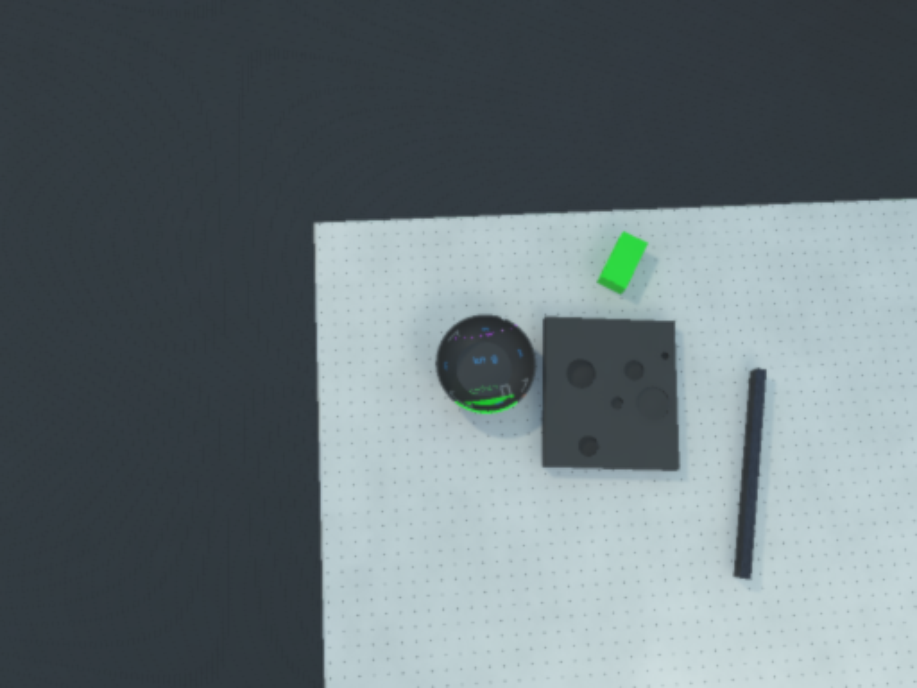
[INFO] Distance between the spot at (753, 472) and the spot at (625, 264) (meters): 0.222 meters
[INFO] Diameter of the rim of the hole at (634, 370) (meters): 0.019 meters
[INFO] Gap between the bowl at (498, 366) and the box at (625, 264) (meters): 0.095 meters
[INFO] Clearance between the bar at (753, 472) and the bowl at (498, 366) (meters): 0.205 meters
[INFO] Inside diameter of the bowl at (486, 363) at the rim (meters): 0.088 meters
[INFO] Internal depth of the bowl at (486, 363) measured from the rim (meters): 0.027 meters
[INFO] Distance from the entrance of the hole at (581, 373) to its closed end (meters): 0.009 meters
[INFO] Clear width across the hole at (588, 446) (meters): 0.019 meters
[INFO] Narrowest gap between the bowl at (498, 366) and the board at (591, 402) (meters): 0.014 meters
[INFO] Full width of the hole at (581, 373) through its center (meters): 0.027 meters
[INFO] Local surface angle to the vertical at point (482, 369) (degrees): 90 degrees
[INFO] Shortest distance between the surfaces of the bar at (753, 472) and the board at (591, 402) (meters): 0.062 meters
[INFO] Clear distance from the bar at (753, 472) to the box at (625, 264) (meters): 0.141 meters
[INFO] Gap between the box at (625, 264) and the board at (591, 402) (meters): 0.028 meters
